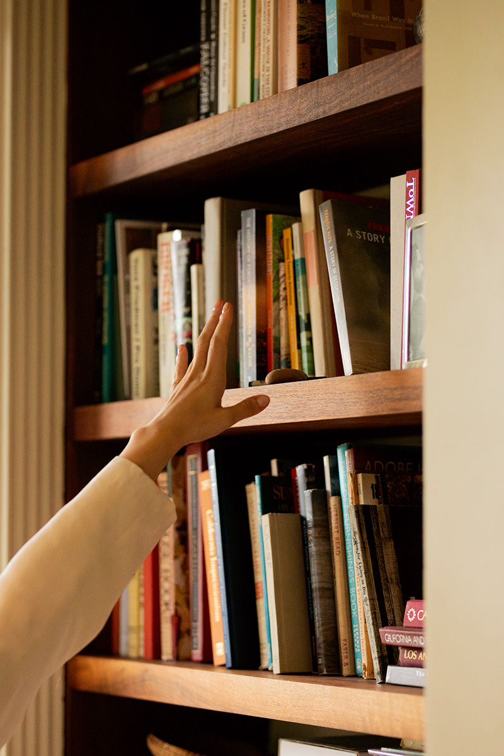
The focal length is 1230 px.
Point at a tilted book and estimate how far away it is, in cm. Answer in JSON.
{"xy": [360, 280], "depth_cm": 152.0}
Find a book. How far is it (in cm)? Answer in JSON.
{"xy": [349, 550], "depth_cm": 150.6}
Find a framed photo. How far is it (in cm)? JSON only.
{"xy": [413, 293], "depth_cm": 142.0}
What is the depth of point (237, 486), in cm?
163.2
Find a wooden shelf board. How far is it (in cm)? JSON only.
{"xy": [257, 695], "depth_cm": 148.7}
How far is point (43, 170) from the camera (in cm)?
179.6
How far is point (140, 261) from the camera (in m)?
1.778
